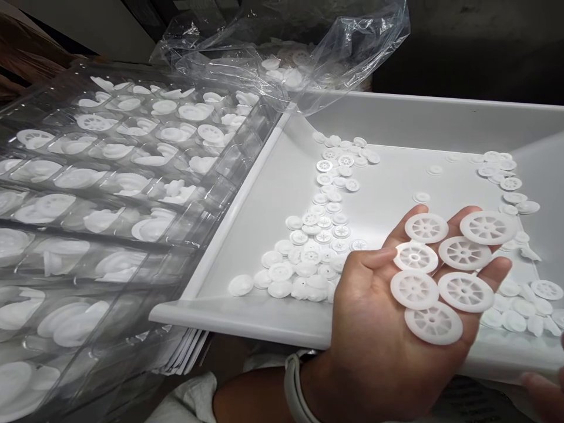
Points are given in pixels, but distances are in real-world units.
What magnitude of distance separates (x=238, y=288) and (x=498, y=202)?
1.324 ft

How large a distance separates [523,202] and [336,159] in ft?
1.007

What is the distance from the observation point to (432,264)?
103mm

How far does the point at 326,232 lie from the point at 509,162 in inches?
14.41

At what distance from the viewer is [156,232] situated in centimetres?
19.8

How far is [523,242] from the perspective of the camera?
19.7cm

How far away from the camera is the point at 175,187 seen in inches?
8.68

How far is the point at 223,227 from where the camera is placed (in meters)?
0.216

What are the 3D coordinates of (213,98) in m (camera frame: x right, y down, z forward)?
(-0.090, -0.211, 0.292)

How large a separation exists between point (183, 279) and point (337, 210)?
0.205 m

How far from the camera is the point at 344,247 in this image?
243mm

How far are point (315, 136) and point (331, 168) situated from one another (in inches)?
3.66

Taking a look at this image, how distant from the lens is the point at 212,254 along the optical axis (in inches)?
8.02

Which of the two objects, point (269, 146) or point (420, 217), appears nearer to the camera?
point (420, 217)

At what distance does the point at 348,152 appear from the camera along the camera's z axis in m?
0.327

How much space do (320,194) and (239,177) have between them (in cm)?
11.9

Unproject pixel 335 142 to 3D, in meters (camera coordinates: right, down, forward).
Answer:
(0.100, -0.168, 0.333)

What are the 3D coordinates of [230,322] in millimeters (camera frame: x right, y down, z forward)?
(-34, 104, 145)

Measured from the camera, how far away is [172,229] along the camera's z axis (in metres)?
0.194
